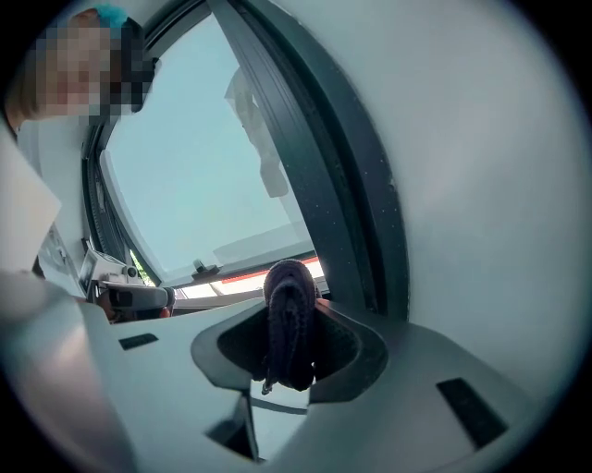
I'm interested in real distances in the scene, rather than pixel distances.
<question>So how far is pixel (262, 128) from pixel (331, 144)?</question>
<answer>17.1cm</answer>
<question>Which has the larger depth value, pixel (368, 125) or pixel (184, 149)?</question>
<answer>Pixel (184, 149)</answer>
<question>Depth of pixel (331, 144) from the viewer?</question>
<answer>8.8cm</answer>
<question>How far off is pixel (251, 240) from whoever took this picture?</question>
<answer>35.4cm</answer>
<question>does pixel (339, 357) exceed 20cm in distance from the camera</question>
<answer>No</answer>
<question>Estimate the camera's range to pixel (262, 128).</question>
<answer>19.5cm</answer>
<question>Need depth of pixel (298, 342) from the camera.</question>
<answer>7.6cm</answer>
